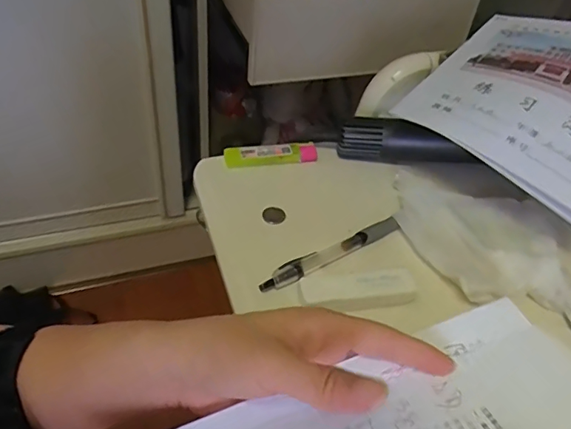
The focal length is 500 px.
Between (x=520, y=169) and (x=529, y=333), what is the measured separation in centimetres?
12.6

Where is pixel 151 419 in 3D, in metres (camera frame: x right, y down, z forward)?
(-0.072, 0.109, 0.266)

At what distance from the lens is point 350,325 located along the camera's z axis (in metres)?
0.262

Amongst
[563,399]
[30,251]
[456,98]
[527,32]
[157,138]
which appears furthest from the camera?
[30,251]

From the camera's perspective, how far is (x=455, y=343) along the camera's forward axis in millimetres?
284

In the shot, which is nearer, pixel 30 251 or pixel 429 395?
pixel 429 395

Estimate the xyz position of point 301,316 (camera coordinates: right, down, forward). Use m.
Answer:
(0.008, 0.051, 0.252)

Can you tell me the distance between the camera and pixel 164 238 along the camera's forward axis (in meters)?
1.225

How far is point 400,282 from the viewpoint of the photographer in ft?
1.093

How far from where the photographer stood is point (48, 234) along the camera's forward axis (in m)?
1.141

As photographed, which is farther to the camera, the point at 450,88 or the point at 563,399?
the point at 450,88

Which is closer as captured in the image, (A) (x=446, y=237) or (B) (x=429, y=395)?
(B) (x=429, y=395)

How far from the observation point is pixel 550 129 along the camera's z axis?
35.9 cm

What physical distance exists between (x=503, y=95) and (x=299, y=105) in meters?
0.969

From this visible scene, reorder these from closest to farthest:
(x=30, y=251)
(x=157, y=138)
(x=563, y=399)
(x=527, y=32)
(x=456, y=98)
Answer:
(x=563, y=399) < (x=456, y=98) < (x=527, y=32) < (x=157, y=138) < (x=30, y=251)

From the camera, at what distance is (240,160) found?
0.424 meters

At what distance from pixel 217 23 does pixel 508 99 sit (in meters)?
0.785

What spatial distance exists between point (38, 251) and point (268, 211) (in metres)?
0.956

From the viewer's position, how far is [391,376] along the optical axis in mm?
271

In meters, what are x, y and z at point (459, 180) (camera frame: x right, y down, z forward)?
(0.150, -0.030, 0.430)

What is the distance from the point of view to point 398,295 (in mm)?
332

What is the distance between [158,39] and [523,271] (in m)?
0.719

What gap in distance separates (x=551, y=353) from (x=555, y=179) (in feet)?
0.436
